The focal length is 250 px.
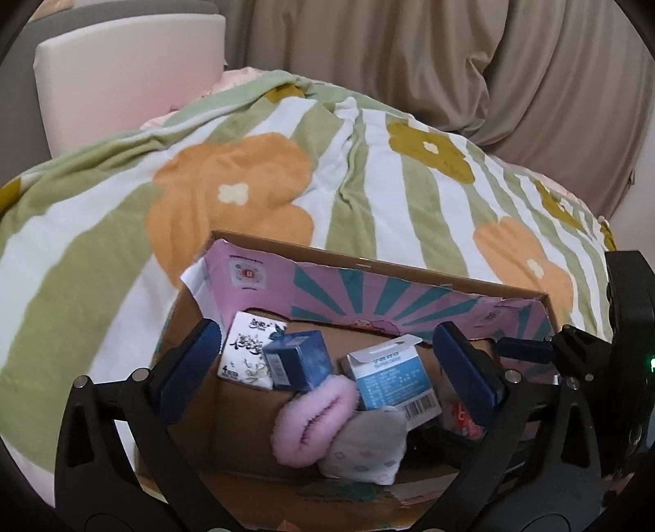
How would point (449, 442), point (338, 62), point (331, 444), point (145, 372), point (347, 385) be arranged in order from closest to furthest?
point (145, 372) → point (449, 442) → point (331, 444) → point (347, 385) → point (338, 62)

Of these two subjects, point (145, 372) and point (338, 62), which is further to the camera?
point (338, 62)

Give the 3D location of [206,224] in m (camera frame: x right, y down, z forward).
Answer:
(-0.132, -0.027, 0.253)

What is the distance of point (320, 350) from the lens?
0.178 meters

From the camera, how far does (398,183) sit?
425mm

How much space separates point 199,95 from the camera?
0.601 m

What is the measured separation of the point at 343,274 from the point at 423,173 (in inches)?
14.64

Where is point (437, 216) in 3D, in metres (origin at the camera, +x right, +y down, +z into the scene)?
(0.189, -0.057, 0.402)

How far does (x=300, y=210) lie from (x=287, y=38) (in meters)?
0.812

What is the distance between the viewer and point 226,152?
340 mm

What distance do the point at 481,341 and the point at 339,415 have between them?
19.7cm

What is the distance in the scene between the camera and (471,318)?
19.4cm

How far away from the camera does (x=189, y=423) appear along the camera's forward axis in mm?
118

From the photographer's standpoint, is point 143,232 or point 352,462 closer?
point 352,462

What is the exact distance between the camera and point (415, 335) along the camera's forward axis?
0.224 m

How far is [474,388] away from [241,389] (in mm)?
179

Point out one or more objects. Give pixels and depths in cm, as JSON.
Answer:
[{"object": "small dark blue box", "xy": [297, 360], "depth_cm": 15.9}, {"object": "cardboard box", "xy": [381, 268], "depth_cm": 17.1}, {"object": "white floral packet", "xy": [246, 354], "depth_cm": 18.2}]

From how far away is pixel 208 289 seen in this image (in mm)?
157
